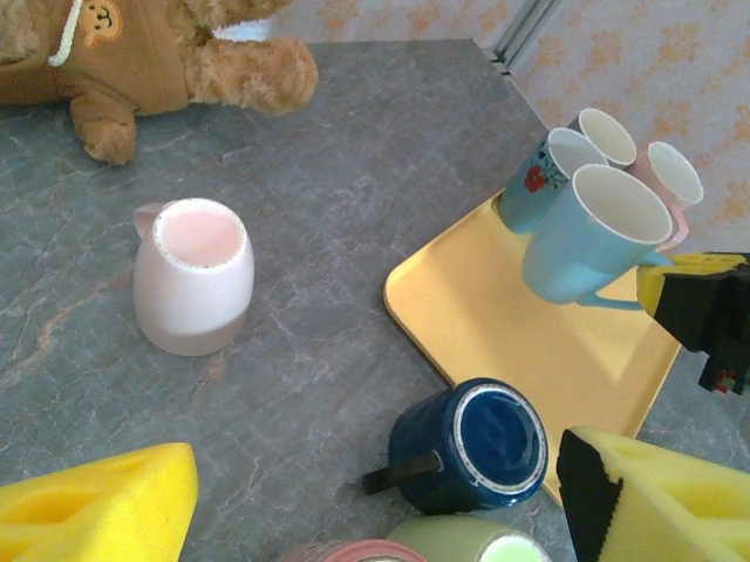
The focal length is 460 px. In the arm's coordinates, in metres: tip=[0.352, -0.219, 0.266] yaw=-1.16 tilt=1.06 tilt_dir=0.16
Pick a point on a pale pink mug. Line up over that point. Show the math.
Pale pink mug: at (193, 275)
Going straight down, the gripper lands at: (224, 531)
Offset right in the image ≈ -0.048 m
Offset up in the image ≈ 0.121 m
Image right, in the arm's axes = (cos(yaw), sin(yaw)) = (cos(-1.16), sin(-1.16)) = (0.399, -0.917)
Image up, in the arm's axes = (-sin(yaw), cos(yaw)) = (0.917, 0.399)
Move = offset right × image right + offset up × image up = -0.048 × (0.399, -0.917) + 0.121 × (0.917, 0.399) = (0.092, 0.092) m
Goal = tip + move = (0.352, -0.219) + (0.092, 0.092) = (0.444, -0.127) m
Distance to move = √(0.092² + 0.092²) = 0.130 m
Lined up to begin with (within 0.02 m)? 0.130 ≥ 0.02, so no
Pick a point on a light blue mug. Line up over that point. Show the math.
Light blue mug: at (564, 269)
Going straight down, the gripper lands at: (224, 531)
Offset right in the image ≈ 0.224 m
Offset up in the image ≈ 0.185 m
Image right, in the arm's axes = (cos(yaw), sin(yaw)) = (cos(-1.16), sin(-1.16)) = (0.399, -0.917)
Image up, in the arm's axes = (-sin(yaw), cos(yaw)) = (0.917, 0.399)
Move = offset right × image right + offset up × image up = 0.224 × (0.399, -0.917) + 0.185 × (0.917, 0.399) = (0.259, -0.132) m
Goal = tip + move = (0.352, -0.219) + (0.259, -0.132) = (0.611, -0.351) m
Distance to move = √(0.259² + (-0.132)²) = 0.291 m
Lined up to begin with (within 0.02 m)? 0.291 ≥ 0.02, so no
